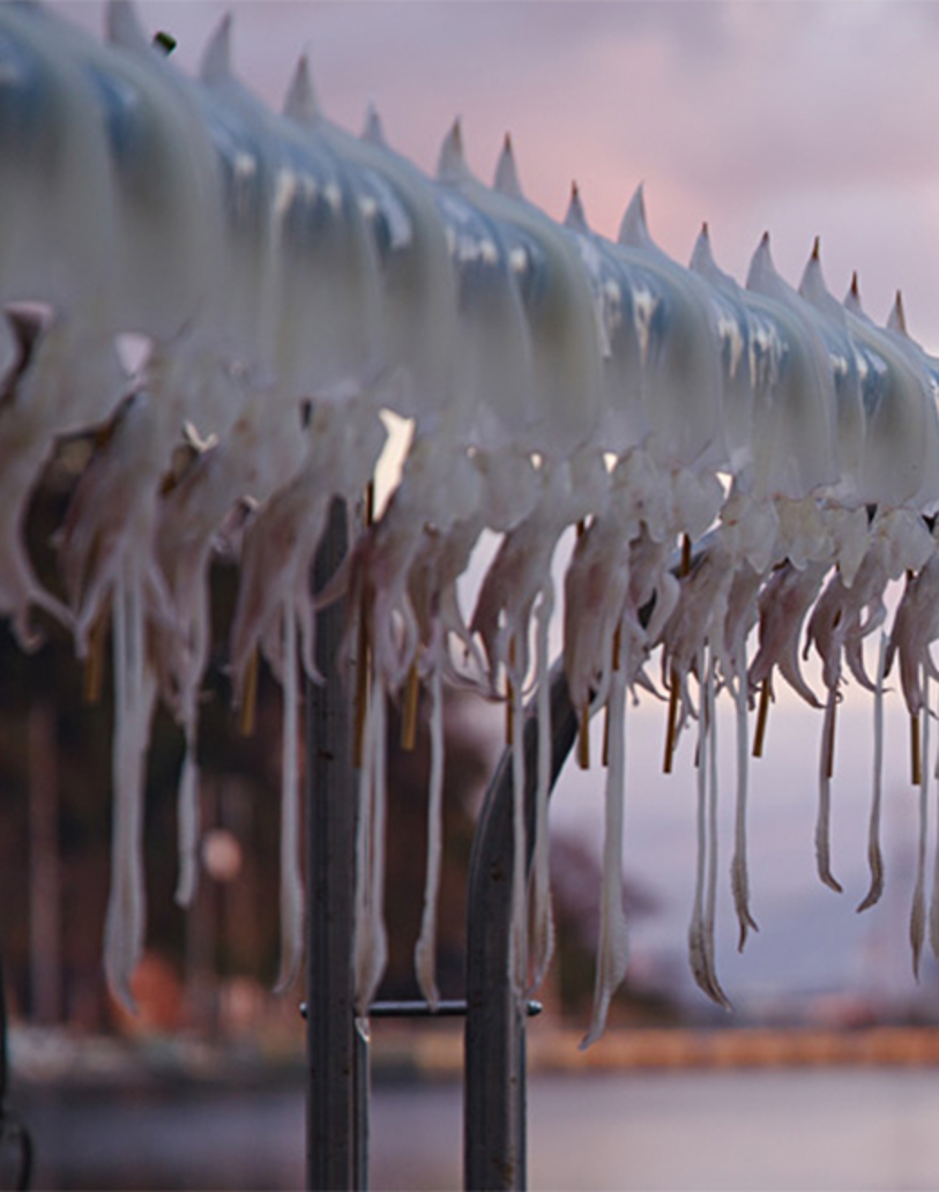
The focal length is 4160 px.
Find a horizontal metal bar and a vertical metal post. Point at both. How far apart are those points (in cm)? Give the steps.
Horizontal metal bar: at (427, 1010), depth ≈ 213.7 cm
Vertical metal post: at (329, 907), depth ≈ 225.6 cm
Gap across the image ≈ 7.0 cm
Depth gap = 225.6 − 213.7 = 11.9 cm
Distance = √(gap across the image² + depth gap²) = √(7.0² + 11.9²) = 13.8 cm
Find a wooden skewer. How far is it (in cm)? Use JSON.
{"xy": [410, 710], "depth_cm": 188.2}
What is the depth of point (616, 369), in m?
1.936
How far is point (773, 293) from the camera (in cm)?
215.7
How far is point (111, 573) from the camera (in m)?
1.737
